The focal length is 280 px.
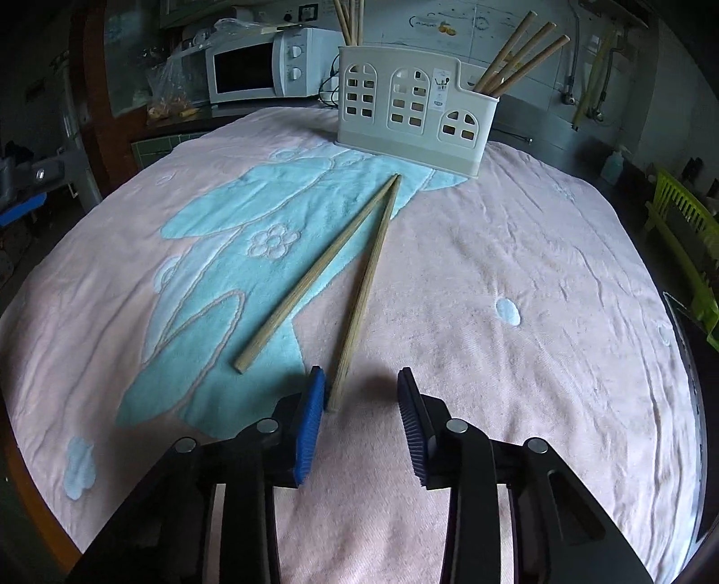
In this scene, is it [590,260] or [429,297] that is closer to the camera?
[429,297]

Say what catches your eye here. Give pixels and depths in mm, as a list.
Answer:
- towel [516, 234]: 218 mm

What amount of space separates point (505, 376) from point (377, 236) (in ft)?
0.414

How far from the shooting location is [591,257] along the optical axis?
8.41 inches

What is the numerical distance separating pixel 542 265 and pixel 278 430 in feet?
0.741

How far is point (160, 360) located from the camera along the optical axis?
12.7 centimetres

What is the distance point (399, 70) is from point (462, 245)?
216 mm

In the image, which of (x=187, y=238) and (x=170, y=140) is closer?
(x=187, y=238)

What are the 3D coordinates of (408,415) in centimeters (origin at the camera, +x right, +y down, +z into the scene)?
(1.9, 4.1, 9.8)

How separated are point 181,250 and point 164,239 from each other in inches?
1.21

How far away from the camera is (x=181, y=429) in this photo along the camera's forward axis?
0.346 feet

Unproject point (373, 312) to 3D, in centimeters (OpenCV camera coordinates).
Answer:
(0.8, 0.4, 15.6)

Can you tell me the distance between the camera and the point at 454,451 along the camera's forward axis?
69mm

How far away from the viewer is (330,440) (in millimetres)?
111

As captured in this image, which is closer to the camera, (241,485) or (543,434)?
(241,485)

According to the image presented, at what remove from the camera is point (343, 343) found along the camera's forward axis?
0.142 meters

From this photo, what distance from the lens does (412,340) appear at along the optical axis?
145 mm

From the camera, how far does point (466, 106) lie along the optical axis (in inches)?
8.90
